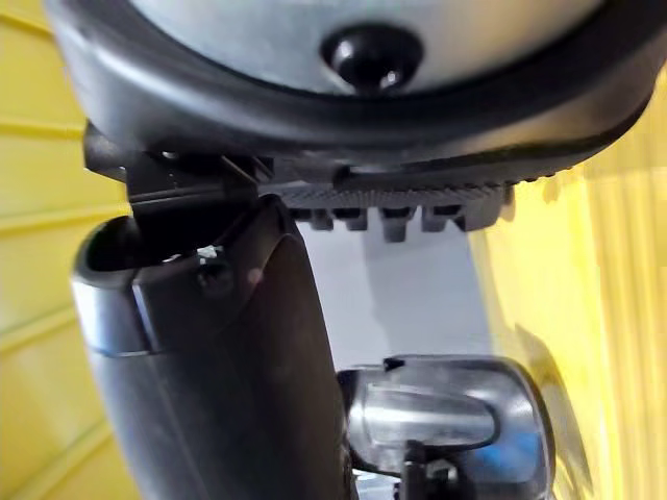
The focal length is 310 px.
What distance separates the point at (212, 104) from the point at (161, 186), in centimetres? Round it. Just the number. 2
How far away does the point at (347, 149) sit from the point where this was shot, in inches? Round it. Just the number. 2
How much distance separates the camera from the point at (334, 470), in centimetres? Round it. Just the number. 8
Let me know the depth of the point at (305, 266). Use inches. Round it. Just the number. 3
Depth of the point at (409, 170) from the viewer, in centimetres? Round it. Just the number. 7
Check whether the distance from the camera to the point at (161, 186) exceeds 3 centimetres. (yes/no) Yes.
